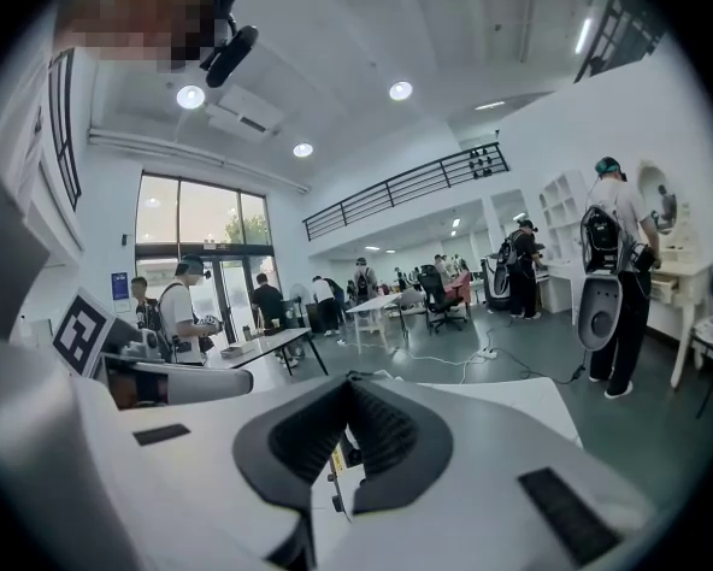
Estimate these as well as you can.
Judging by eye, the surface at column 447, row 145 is 12.2 feet from the camera.
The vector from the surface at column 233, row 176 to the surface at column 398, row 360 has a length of 19.1 feet.
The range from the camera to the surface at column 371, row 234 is 16.2 feet.
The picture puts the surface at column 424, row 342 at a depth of 9.1 feet.
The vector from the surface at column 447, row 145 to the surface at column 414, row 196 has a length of 5.5 feet.
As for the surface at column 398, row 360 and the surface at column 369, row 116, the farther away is the surface at column 369, row 116.
